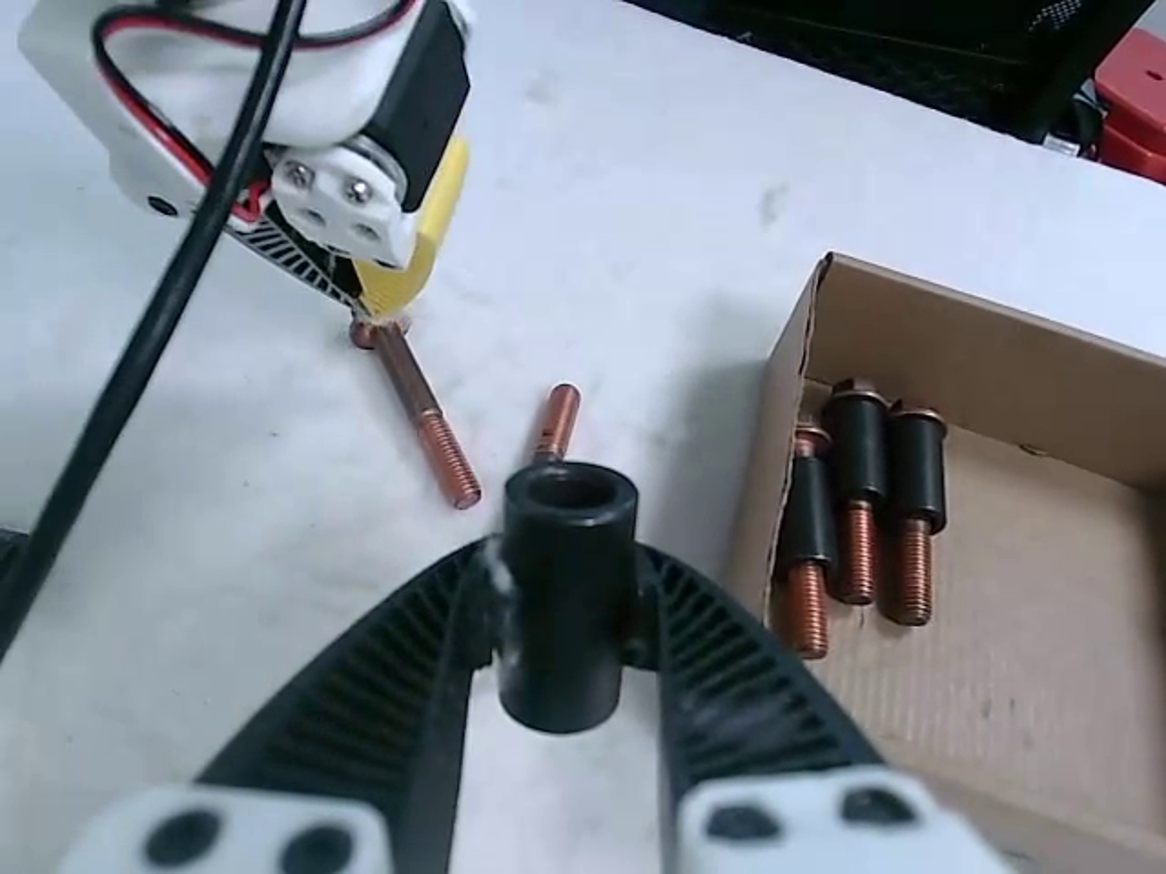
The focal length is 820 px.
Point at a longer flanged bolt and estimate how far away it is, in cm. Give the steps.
Location: (917, 428)
Edges: (914, 625), (918, 407)
Apparent size = sqrt((918 - 914)**2 + (625 - 407)**2) = 218 px
Real size ~ 6.8 cm
Distance = focal length * real size / apparent size = 820 * 6.8 / 218 = 25.6 cm
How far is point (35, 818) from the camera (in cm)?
17.4
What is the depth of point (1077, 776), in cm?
21.8
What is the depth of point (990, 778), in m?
0.214
